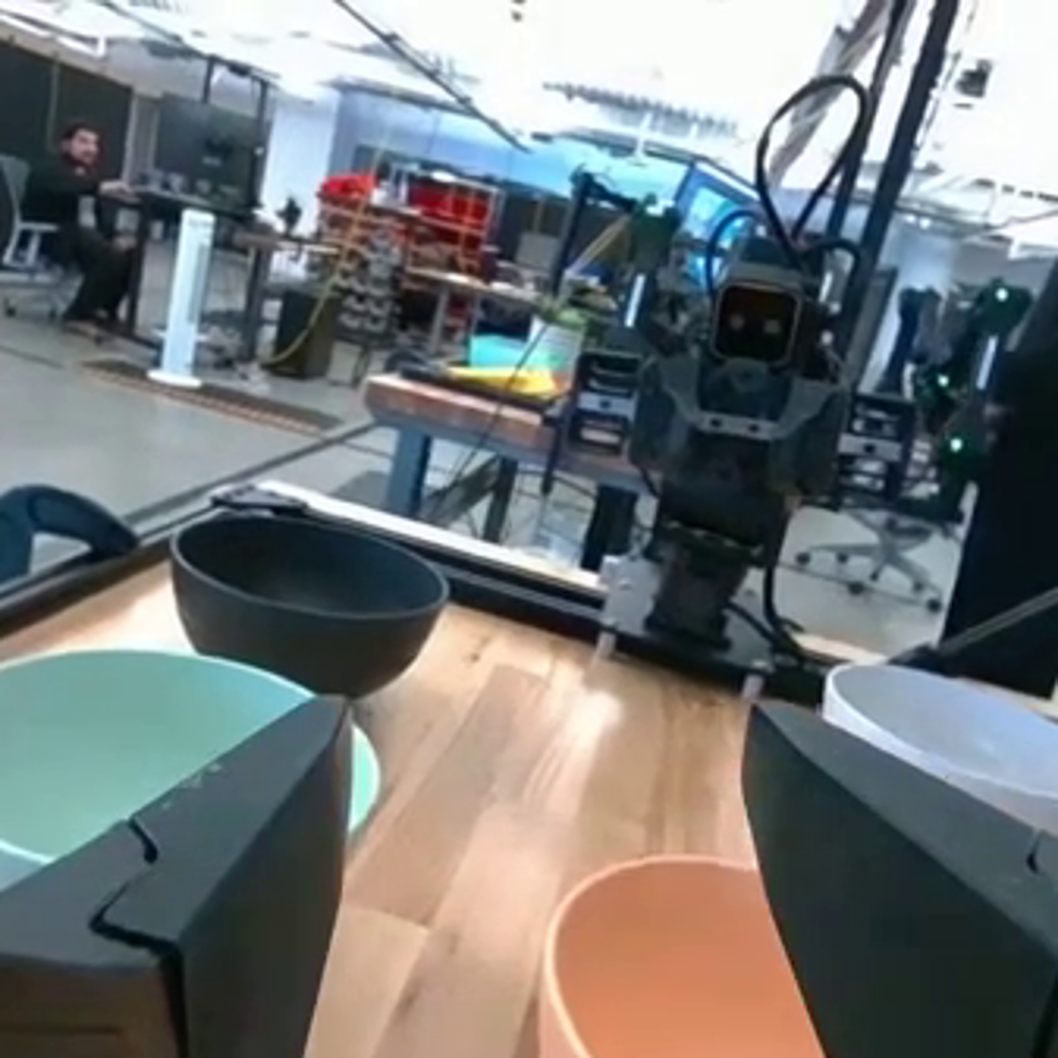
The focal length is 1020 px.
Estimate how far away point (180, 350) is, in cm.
512.3
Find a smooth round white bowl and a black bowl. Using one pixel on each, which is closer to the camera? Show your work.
Smooth round white bowl: at (946, 723), depth ≈ 60.6 cm
Black bowl: at (296, 613), depth ≈ 48.5 cm
Compare the depths: 48.5 < 60.6
Closer to the camera: black bowl
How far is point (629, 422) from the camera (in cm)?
57.4
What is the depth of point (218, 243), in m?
5.185
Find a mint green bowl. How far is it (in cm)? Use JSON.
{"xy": [67, 736], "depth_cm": 38.6}
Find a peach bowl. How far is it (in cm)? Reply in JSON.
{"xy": [679, 1050], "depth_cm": 33.4}
